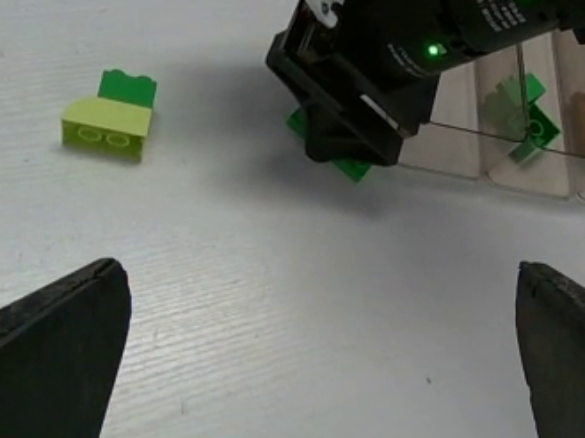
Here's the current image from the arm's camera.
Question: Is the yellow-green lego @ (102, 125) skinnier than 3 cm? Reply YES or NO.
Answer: NO

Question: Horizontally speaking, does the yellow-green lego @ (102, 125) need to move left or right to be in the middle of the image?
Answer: Right

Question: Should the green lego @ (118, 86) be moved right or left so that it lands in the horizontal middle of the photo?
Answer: Right

